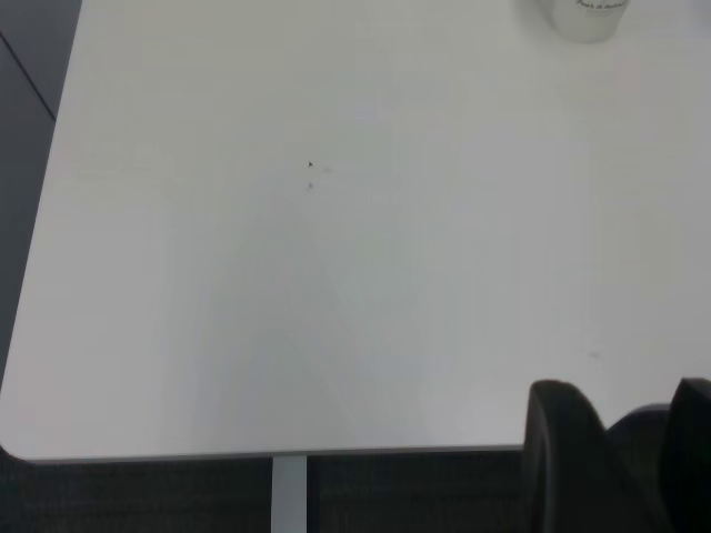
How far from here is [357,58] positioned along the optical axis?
0.61m

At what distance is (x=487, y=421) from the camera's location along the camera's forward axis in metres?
0.47

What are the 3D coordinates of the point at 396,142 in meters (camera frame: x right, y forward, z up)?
(0.028, 0.572, 0.111)

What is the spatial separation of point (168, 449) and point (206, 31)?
38.3 cm

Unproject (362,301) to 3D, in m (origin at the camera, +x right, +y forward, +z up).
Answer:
(0.000, 0.506, -0.020)

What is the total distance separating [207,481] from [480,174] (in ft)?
2.97

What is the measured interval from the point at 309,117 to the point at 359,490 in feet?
2.67

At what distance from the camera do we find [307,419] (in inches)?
18.40

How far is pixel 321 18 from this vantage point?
0.64 m

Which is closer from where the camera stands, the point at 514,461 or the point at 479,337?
the point at 479,337

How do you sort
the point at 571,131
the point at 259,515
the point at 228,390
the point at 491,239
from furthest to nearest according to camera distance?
the point at 259,515
the point at 571,131
the point at 491,239
the point at 228,390

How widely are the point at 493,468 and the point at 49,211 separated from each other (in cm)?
92.5

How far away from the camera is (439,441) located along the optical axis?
45.9cm

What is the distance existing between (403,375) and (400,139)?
0.21 m

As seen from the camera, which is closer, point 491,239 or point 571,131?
point 491,239

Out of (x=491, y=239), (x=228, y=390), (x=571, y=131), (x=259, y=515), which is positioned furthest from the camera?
(x=259, y=515)

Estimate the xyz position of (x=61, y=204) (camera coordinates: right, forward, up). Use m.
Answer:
(-0.242, 0.551, 0.056)

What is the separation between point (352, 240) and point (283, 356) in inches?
4.23

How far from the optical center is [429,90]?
1.957ft

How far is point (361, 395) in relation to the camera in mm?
474

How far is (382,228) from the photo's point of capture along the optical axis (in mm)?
535

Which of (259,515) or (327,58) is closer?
(327,58)

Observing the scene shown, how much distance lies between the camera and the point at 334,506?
3.946 ft
